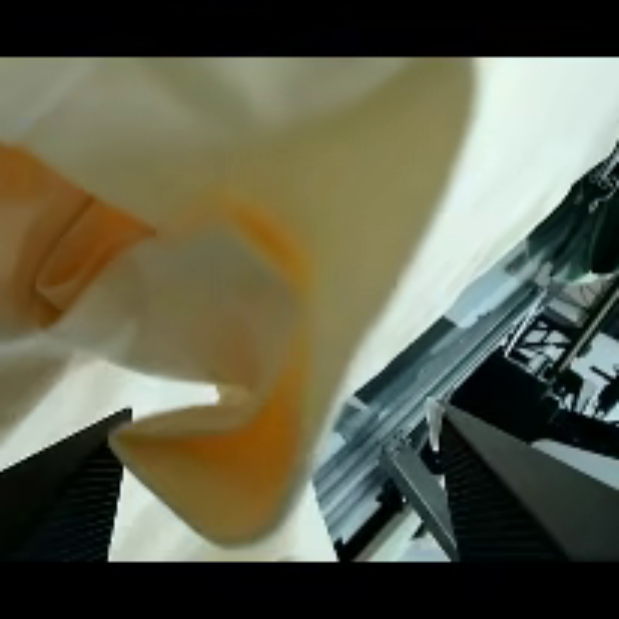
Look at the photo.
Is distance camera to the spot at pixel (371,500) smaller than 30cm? No.
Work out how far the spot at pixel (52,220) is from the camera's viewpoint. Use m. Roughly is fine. Depth: 0.17m.
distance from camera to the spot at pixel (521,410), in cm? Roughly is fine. 73cm.
